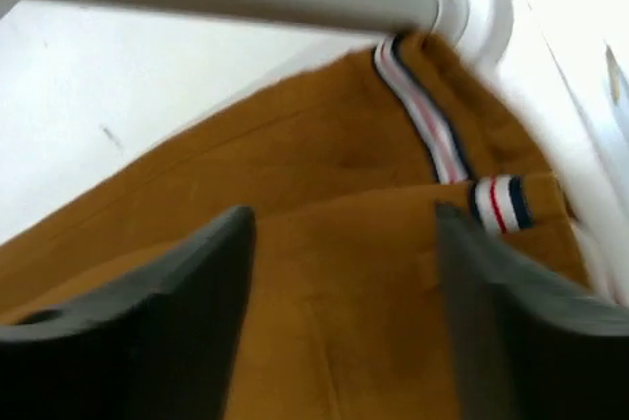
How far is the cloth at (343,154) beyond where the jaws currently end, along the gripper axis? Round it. I'd say 0.09 meters.
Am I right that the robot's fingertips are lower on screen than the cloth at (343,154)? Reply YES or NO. YES.
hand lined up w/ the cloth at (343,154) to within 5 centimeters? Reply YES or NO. NO
